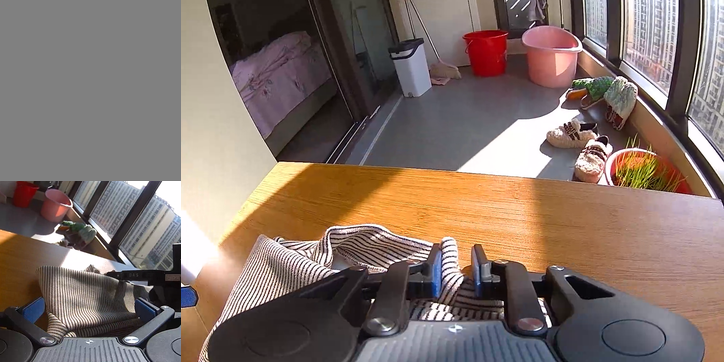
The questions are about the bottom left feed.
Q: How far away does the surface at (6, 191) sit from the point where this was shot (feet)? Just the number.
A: 5.1
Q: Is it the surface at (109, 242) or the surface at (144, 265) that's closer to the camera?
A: surface at (144, 265)
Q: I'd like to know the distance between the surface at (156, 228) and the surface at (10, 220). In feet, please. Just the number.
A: 4.8
